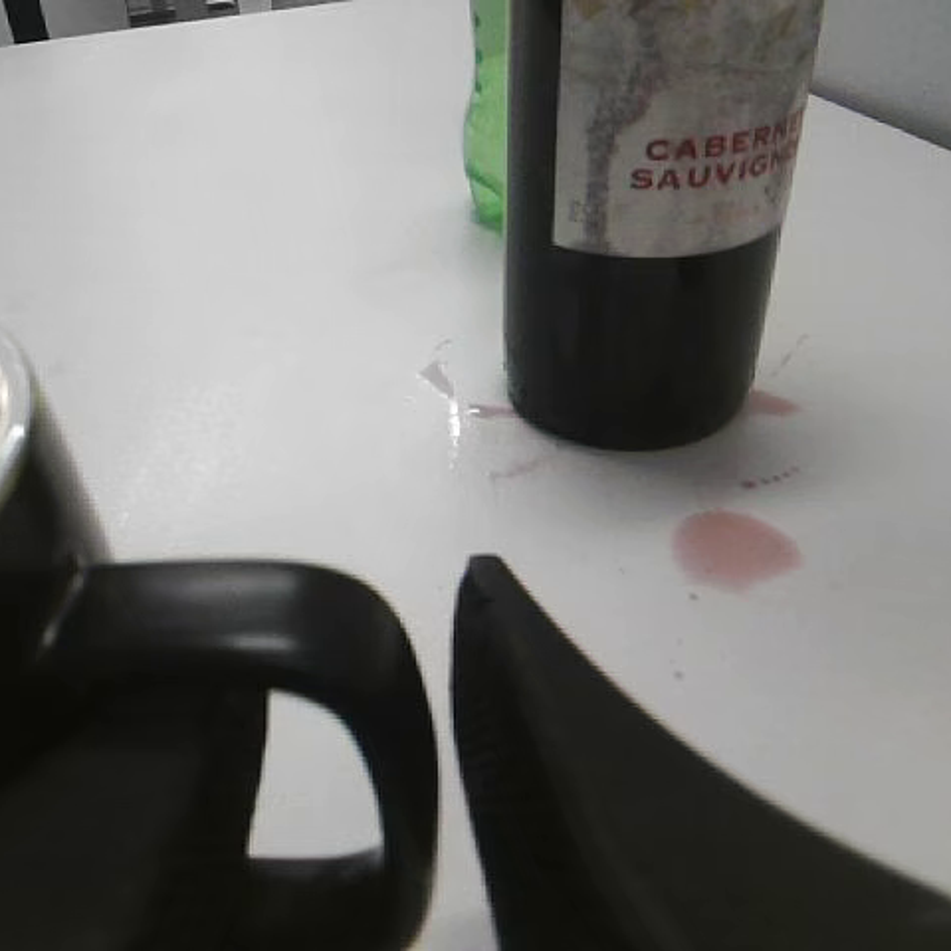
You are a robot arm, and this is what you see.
TCP centering move for the bottle located at (x=656, y=109) = 5.4 centimetres to the right and 5.5 centimetres up
fingertip plane to the bottle located at (x=656, y=109) = 8.3 centimetres
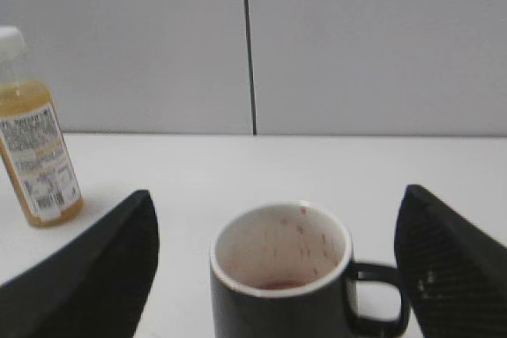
fingertip plane to the bottle = 23.4 centimetres
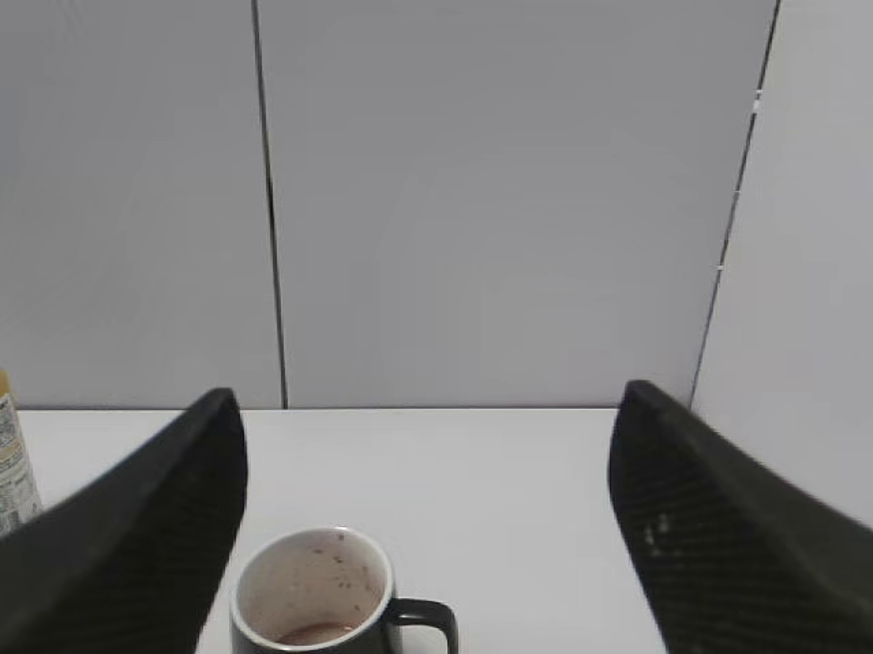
fingertip plane to the bottle = 26.4 centimetres
